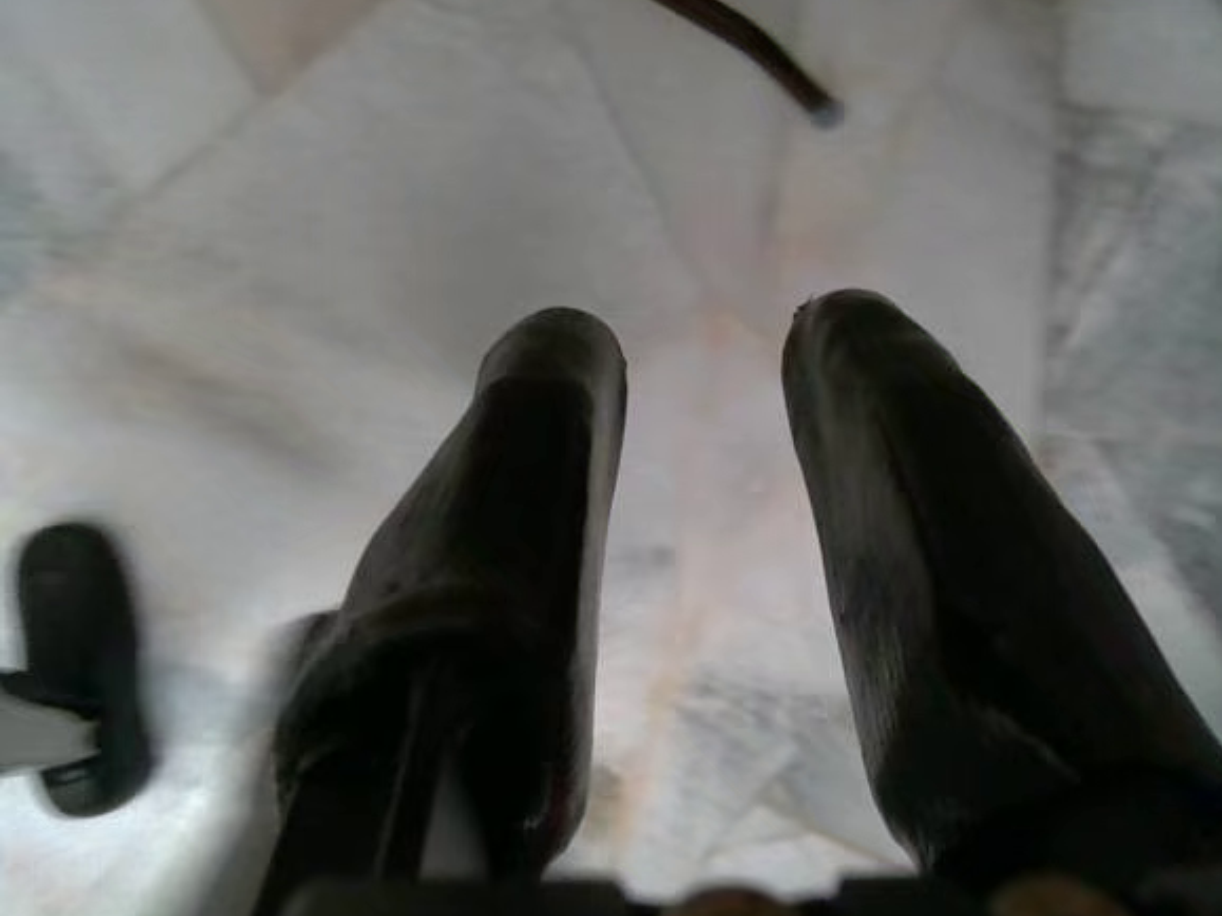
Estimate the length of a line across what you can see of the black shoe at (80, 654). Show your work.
Actual size: about 20.1 cm
Endpoints: (65, 523), (99, 813)
Size in the image = sqrt((99 - 65)^2 + (813 - 523)^2) = 292 px
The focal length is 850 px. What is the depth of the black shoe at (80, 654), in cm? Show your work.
Depth = focal length * actual size / size in the image = 850 * 20.1 / 292 = 58.5 cm
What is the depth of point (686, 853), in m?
0.661
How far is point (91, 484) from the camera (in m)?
0.586
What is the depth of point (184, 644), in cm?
59.7
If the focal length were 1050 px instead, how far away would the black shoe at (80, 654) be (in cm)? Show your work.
Depth = focal length * actual size / size in the image = 1050 * 20.1 / 292 = 72.3 cm
